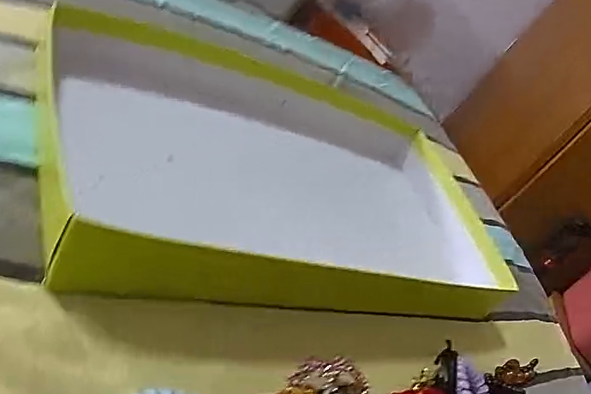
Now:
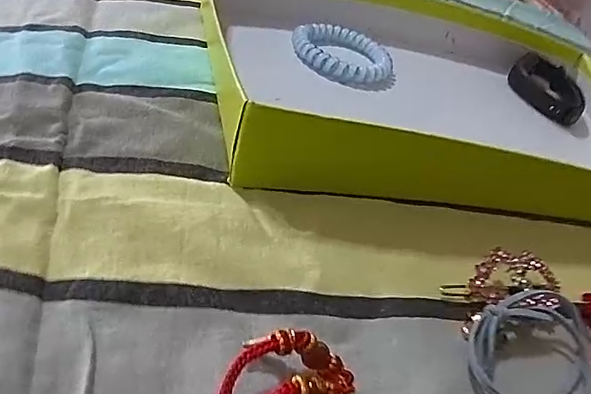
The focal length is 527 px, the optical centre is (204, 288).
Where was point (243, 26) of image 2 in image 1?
[76, 77]
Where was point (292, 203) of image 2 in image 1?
[108, 310]
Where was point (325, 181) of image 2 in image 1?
[144, 287]
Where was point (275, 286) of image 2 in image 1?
out of view
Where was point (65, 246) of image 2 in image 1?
out of view
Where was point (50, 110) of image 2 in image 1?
out of view
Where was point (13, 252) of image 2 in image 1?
out of view
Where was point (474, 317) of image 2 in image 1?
out of view
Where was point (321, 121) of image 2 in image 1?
[150, 238]
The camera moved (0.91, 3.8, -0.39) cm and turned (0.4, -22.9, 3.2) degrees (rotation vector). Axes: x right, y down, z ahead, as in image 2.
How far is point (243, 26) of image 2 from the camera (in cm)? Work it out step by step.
In image 1: (76, 77)
Lens distortion: too large to triangulate
Depth by eye ≈ 25.7 cm
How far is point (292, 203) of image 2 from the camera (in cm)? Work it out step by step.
In image 1: (108, 310)
Lens distortion: small
Corrected for the turn = (108, 310) rotated by (-0.4, 22.9, -3.2) degrees = (323, 313)
Parallax in y = 313 - 203 = 110 px
Pixels from centre = 313 - 288 = 25 px
Depth = (focal length * move down - pixels from centre * move ahead) / parallax = (527 * 3.8 - 25 * (-0.39)) / 110 = (2002.6 - (-9.75)) / 110 = 2012.35 / 110 = 18.3 cm
